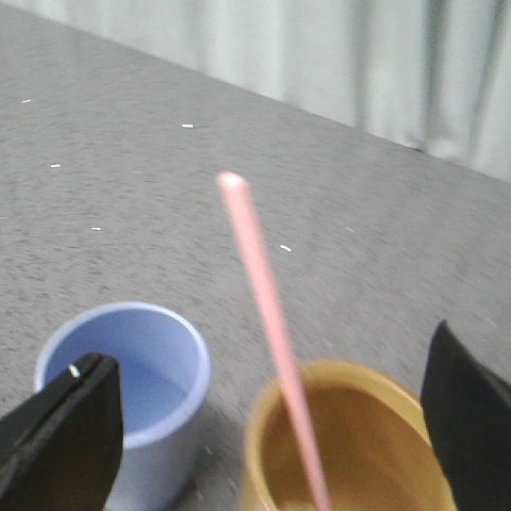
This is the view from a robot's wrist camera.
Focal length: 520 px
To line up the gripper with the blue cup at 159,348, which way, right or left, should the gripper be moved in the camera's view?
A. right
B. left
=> B.
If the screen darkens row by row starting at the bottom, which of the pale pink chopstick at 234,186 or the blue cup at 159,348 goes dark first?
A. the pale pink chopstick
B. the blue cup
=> B.
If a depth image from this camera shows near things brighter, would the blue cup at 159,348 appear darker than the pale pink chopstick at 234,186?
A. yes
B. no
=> A.
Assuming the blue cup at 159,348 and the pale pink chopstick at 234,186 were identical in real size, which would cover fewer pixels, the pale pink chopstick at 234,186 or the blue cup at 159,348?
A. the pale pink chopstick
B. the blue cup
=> B.
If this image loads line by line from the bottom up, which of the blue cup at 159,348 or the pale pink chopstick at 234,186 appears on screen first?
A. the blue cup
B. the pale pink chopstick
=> A.
